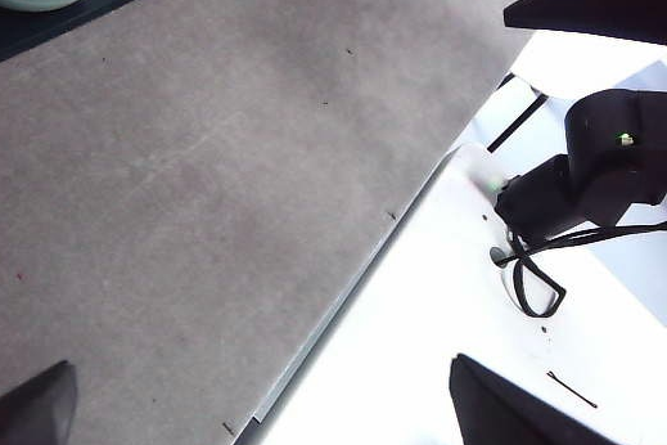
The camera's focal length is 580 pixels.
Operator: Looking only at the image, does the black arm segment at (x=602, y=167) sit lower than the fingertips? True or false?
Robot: false
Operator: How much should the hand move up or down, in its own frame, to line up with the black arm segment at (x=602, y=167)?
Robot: 3.1 cm down
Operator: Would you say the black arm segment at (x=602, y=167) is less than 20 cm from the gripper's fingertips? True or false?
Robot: false
